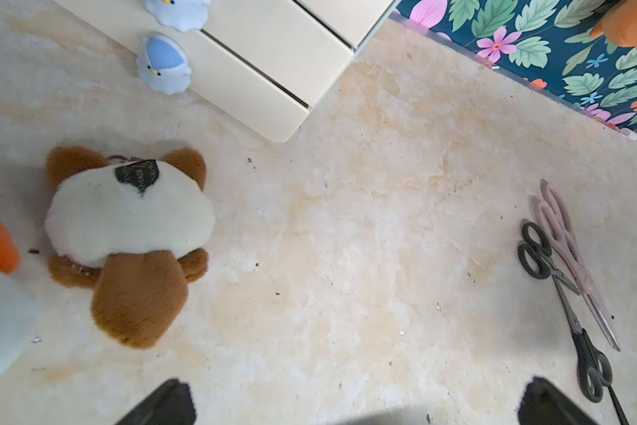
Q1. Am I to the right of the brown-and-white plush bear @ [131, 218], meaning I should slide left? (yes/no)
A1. yes

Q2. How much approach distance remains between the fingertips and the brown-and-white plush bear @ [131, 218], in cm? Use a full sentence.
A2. Depth-wise, along the approach, the brown-and-white plush bear @ [131, 218] lies in front of the fingers by 8.5 cm.

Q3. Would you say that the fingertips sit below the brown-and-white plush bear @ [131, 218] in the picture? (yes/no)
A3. Yes.

